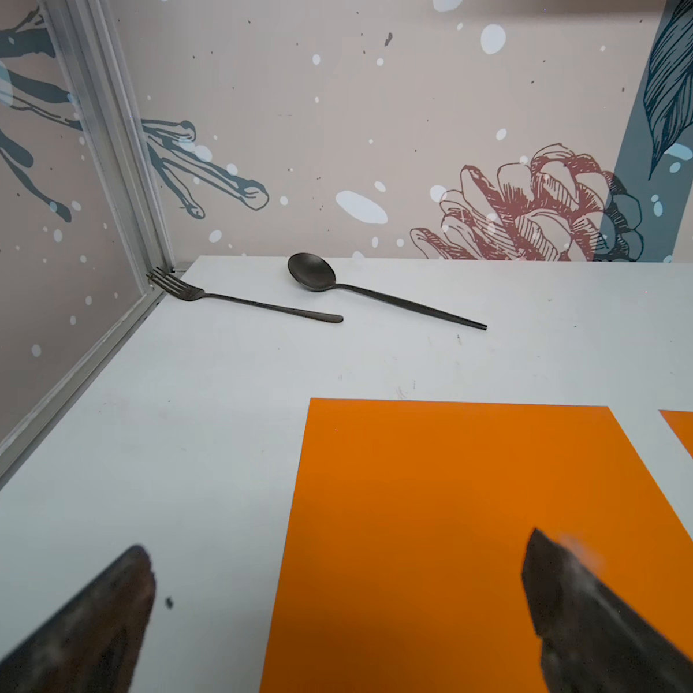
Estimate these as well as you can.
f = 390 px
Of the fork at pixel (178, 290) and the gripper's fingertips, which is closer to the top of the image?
The fork at pixel (178, 290)
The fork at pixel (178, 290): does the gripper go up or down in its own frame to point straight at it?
Down
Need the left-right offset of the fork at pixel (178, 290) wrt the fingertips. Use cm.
Left by 16.9cm
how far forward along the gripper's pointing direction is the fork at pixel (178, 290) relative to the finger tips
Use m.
0.325m
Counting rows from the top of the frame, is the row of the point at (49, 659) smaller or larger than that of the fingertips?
Larger
